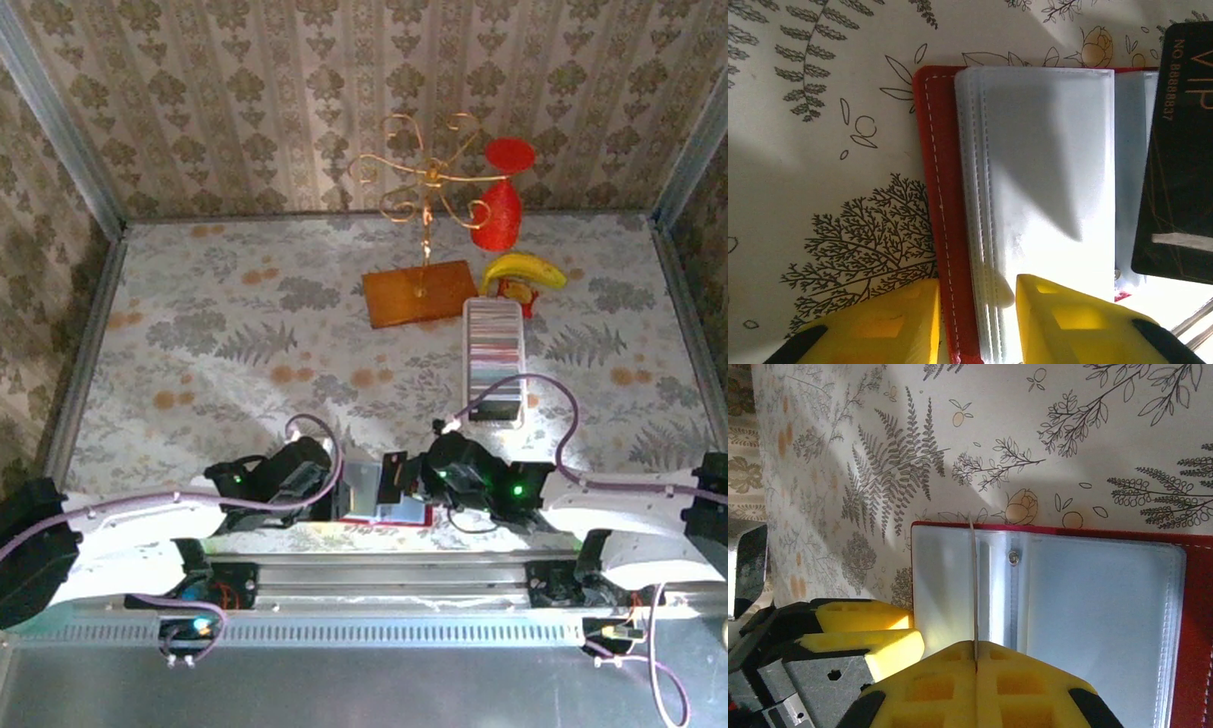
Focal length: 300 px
**closest to cam between the spot at pixel (x=1024, y=485) and the spot at pixel (x=781, y=460)?
A. the spot at pixel (x=1024, y=485)
B. the spot at pixel (x=781, y=460)**
A. the spot at pixel (x=1024, y=485)

**The snap stud near (x=1013, y=557): more than 19cm from the lens or not?
A. Yes
B. No**
B. No

**In terms of distance to the camera, which is greater: the spot at pixel (x=786, y=474) or the spot at pixel (x=1041, y=385)?
A. the spot at pixel (x=1041, y=385)
B. the spot at pixel (x=786, y=474)**
B. the spot at pixel (x=786, y=474)

**how far away is the spot at pixel (x=1169, y=649) from the camera in this shot
A. 4.6cm
B. 18.5cm
C. 2.3cm
D. 9.2cm**
D. 9.2cm

**Can you tell if the spot at pixel (x=948, y=667) is more than 14cm away from the camera?
A. No
B. Yes**
A. No

